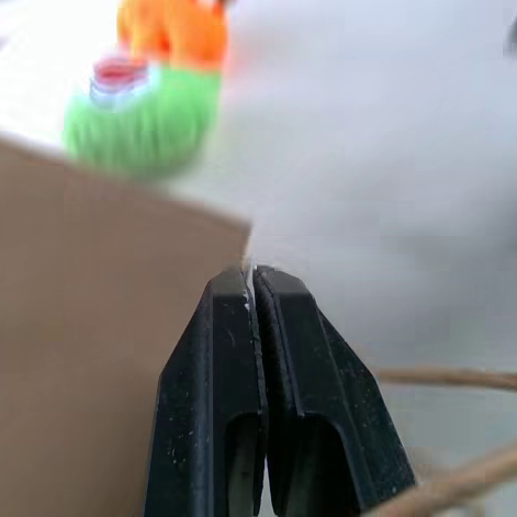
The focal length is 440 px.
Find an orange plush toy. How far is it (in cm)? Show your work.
Pixel: (166, 25)
Opposite edges: (117, 23), (226, 30)
Span in the image = sqrt((226 - 117)**2 + (30 - 23)**2) = 109 px
Actual span ~ 7.9 cm
Distance = focal length * actual span / span in the image = 440 * 7.9 / 109 = 31.9 cm
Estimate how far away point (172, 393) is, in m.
0.06
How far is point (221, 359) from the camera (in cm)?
6.3
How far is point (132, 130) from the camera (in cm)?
23.5
